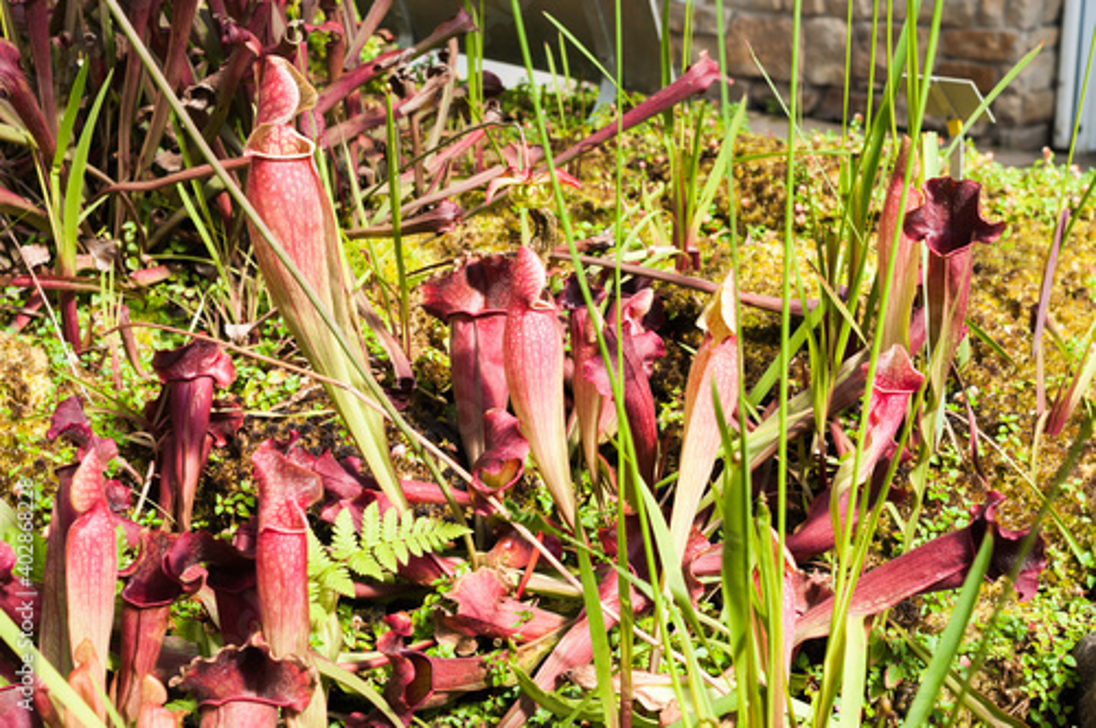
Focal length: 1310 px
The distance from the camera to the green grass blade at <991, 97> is 91.0 cm.
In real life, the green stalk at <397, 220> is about 18.4 cm long.
